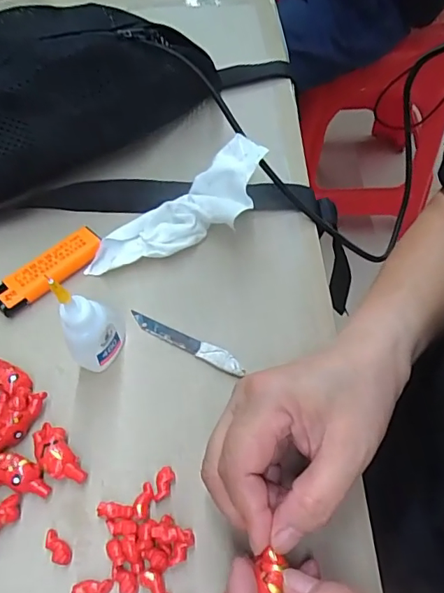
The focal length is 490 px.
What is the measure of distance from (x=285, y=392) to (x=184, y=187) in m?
0.21

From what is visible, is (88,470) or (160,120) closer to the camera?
(88,470)

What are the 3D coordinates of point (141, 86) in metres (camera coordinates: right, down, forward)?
(-0.058, -0.152, 0.357)

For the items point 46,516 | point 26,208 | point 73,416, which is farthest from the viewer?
point 26,208

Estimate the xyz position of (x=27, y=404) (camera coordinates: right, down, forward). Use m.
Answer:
(-0.111, 0.062, 0.275)

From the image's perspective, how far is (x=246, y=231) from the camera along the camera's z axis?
36.1 cm

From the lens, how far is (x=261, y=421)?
21.2 cm

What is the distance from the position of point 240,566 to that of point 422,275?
194mm

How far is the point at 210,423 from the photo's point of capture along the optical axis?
0.28m

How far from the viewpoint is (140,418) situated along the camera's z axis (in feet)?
0.94

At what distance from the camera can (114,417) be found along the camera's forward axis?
286mm

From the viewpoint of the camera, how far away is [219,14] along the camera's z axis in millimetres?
540

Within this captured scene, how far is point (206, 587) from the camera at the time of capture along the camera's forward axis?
230mm

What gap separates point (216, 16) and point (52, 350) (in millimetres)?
427

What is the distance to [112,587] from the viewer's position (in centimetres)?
23.3

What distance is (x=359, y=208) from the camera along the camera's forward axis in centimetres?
122.2

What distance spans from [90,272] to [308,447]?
19.1cm

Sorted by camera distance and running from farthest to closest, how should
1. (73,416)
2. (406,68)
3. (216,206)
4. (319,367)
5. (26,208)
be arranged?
(406,68) > (26,208) > (216,206) > (73,416) > (319,367)

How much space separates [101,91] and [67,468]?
0.25 m

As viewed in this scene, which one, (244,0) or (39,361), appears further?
(244,0)

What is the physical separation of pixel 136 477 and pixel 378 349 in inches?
5.82

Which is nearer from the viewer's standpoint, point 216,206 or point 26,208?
point 216,206

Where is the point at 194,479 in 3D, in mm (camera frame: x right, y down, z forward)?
(-15, 99, 261)
